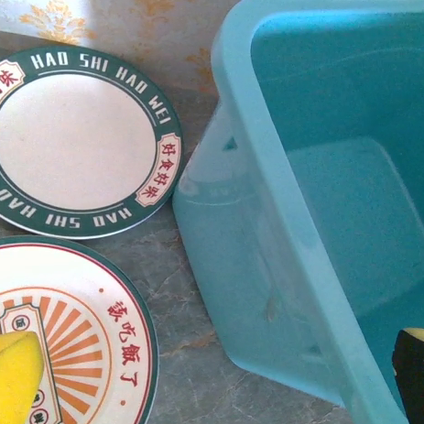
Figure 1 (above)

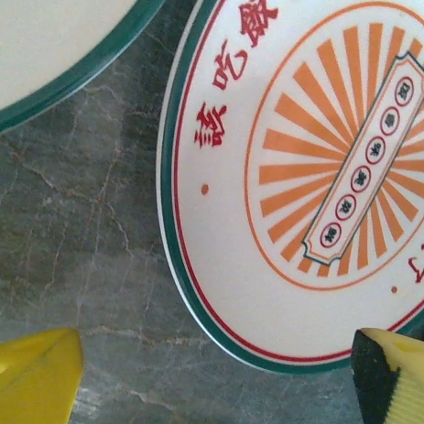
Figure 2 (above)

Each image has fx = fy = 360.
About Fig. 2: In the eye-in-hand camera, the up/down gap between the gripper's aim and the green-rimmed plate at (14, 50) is 2.8 inches up.
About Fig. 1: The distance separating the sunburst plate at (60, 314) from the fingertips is 8.2 inches.
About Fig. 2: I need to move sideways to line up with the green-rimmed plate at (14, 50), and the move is 1.7 inches left.
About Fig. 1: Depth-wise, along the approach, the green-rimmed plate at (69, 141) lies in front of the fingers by 9.3 inches.
